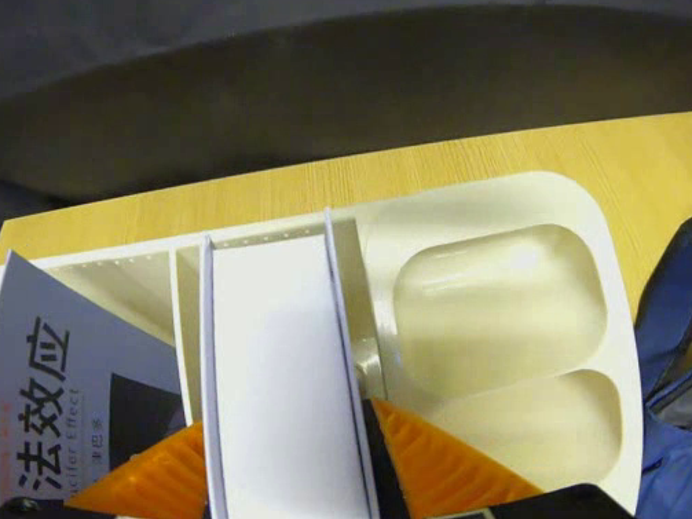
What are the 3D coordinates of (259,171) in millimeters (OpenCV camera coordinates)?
(-86, -99, 418)

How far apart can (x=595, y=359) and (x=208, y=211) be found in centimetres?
35.7

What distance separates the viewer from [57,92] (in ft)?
0.925

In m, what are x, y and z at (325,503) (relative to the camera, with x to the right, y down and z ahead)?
(-0.004, 0.072, 0.097)

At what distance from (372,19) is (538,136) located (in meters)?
0.219

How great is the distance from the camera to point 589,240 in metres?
0.162

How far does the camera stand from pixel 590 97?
1.156 feet

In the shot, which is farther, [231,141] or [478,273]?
[231,141]

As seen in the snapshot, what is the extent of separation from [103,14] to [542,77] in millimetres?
364

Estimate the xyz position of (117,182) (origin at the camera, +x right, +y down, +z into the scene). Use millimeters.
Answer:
(-241, -89, 409)

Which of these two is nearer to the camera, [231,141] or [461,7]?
[461,7]

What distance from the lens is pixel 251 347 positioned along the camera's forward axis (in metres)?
0.122

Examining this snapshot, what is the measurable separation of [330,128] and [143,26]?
7.47 inches

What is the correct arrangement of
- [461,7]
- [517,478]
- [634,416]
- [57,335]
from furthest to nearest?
[461,7]
[634,416]
[57,335]
[517,478]

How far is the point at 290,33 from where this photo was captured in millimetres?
271

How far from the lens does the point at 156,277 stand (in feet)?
0.610

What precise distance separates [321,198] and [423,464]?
316 millimetres

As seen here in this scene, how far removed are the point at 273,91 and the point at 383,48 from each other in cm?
9.7

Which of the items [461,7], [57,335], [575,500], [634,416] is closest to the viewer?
[575,500]

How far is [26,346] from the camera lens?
0.351 ft

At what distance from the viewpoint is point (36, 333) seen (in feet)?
0.370

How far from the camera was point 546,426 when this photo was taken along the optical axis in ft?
0.525

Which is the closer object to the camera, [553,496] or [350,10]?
[553,496]
